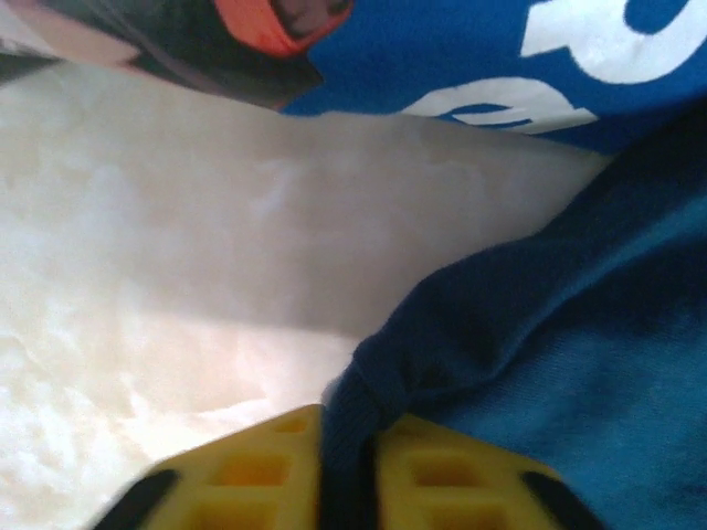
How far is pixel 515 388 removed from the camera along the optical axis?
0.097 metres

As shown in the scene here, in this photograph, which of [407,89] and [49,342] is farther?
[49,342]

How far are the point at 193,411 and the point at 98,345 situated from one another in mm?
35

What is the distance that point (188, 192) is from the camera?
11.6 cm

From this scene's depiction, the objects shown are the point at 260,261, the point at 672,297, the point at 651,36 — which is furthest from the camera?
the point at 260,261

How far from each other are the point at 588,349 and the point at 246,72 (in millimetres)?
89

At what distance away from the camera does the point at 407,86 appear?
0.070m

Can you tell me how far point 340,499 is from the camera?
2.71 inches

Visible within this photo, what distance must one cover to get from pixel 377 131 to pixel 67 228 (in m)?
0.093

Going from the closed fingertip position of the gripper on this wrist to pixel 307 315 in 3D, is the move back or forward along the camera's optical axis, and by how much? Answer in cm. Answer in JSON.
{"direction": "forward", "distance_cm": 2.2}

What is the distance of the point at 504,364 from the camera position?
9.5 centimetres

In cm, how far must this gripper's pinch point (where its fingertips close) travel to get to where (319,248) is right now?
4.4

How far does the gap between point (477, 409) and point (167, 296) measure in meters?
0.088

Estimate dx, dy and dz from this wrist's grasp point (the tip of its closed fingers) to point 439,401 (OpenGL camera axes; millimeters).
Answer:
(20, 5, -3)

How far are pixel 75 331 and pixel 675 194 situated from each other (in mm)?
157

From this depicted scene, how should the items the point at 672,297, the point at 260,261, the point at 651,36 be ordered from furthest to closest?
the point at 260,261 > the point at 672,297 > the point at 651,36

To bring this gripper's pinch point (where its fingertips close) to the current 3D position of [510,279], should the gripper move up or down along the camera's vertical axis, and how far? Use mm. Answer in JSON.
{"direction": "up", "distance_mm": 32}

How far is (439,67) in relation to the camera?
6.6 cm

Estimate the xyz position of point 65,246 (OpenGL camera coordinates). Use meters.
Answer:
(-0.082, 0.006, -0.126)

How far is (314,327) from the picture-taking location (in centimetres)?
11.6

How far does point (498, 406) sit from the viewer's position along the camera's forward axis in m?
0.098

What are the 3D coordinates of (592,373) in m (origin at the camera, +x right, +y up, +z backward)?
(0.055, -0.024, -0.096)

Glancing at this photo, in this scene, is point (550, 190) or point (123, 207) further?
point (123, 207)

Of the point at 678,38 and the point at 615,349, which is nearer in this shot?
the point at 678,38

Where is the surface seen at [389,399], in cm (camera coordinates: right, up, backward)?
(0.8, -2.3, -7.8)

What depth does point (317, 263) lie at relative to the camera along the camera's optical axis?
0.113 metres

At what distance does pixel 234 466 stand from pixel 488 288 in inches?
2.41
